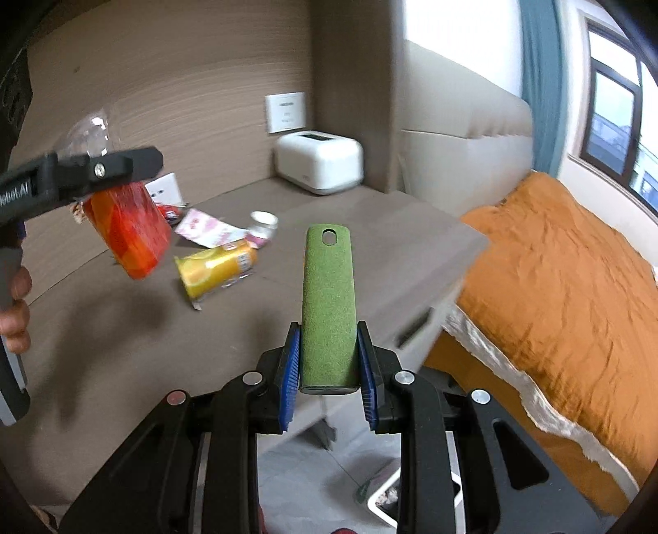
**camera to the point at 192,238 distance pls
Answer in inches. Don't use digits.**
thirteen inches

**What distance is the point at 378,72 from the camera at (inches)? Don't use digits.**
thirteen inches

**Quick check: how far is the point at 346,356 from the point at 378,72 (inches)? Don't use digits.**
seventeen inches

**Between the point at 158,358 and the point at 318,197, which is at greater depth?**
the point at 318,197

